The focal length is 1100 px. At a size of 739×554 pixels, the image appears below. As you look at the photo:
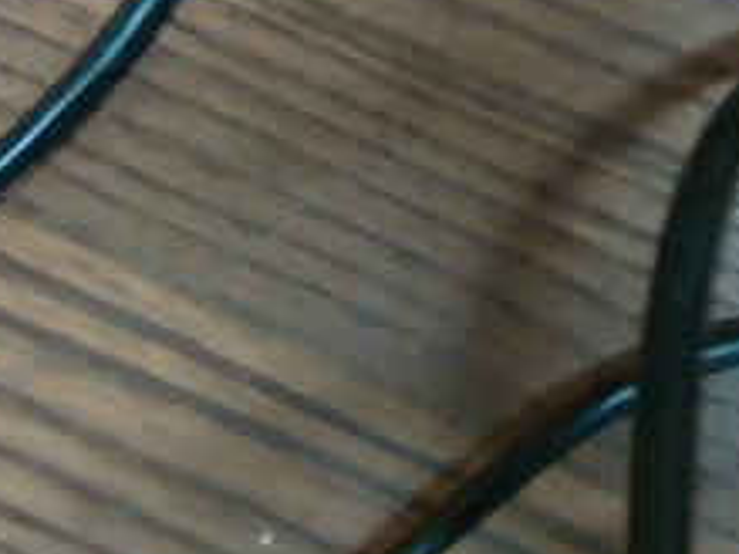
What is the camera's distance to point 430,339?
134 mm

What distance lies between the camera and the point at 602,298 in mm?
128

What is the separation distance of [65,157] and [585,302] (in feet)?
0.221

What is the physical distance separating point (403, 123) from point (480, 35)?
0.046 ft

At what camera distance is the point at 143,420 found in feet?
0.472

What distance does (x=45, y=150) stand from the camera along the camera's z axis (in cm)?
14.6

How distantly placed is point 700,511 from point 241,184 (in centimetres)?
6.8

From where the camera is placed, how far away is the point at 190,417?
142 mm

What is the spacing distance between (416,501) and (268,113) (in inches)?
2.00

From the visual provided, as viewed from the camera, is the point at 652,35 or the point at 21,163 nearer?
the point at 652,35

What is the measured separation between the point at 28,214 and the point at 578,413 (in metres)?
0.073

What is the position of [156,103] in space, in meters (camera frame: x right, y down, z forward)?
(-0.025, -0.021, 0.143)

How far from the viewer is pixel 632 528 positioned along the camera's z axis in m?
0.126

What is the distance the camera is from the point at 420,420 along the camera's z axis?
0.134 meters

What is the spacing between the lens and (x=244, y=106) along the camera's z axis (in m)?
0.140

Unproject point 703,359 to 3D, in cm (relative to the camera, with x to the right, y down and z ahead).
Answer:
(3.9, 1.0, 12.5)

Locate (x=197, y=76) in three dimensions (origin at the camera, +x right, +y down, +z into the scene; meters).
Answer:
(-0.020, -0.025, 0.142)

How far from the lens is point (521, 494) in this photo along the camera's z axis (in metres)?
0.131
